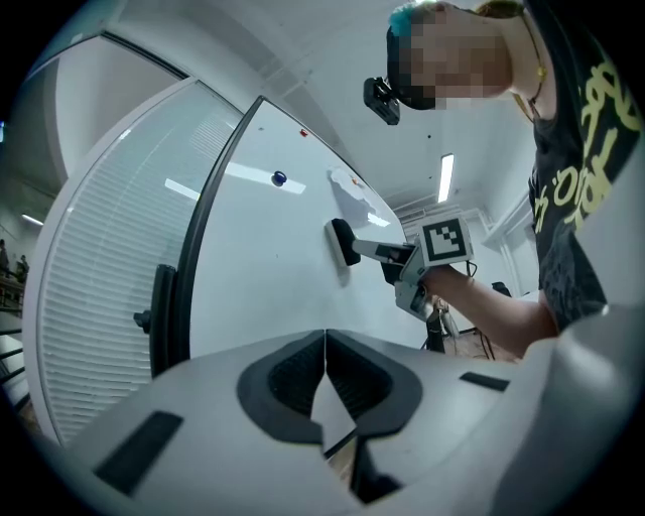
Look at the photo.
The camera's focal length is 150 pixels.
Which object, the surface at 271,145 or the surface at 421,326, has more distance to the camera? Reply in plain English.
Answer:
It's the surface at 421,326.
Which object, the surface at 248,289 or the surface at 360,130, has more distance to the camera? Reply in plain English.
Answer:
It's the surface at 360,130.
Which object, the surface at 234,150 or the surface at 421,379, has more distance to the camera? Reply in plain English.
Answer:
It's the surface at 234,150.
